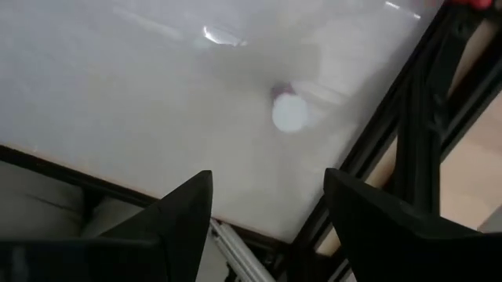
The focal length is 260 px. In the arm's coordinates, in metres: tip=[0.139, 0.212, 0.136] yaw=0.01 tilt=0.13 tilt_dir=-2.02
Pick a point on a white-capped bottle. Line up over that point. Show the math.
White-capped bottle: at (290, 112)
Spot straight below the gripper: (270, 88)
Error right in the picture ≈ 0.014 m
Error up in the picture ≈ 0.002 m
Picture right, in the arm's axes = (cos(yaw), sin(yaw)) = (cos(0.01), sin(0.01)) = (1.000, 0.010)
Picture up, in the arm's axes = (-sin(yaw), cos(yaw)) = (-0.010, 1.000)
Move = error right * picture right + error up * picture up = 0.014 * (1.000, 0.010) + 0.002 * (-0.010, 1.000) = (0.014, 0.002) m
Goal = tip + move = (0.139, 0.212) + (0.014, 0.002) = (0.153, 0.214) m
Length of the move = sqrt(0.014^2 + 0.002^2) = 0.014 m
Lined up already (within 0.02 m)? 0.014 < 0.02, so yes
